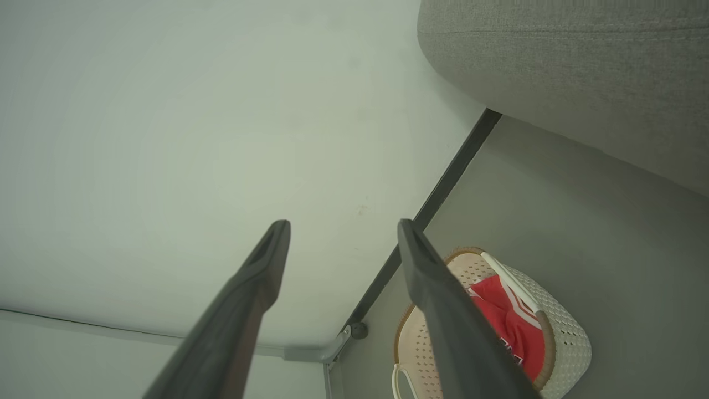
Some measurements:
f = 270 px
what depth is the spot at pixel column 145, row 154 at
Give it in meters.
0.541 meters

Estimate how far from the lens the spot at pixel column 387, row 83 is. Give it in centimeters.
54.8 centimeters

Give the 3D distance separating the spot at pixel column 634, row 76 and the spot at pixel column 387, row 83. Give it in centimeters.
44.7 centimeters

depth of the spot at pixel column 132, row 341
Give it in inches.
30.8 inches

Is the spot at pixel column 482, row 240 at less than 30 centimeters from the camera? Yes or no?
no

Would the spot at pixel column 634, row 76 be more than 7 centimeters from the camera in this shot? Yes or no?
yes

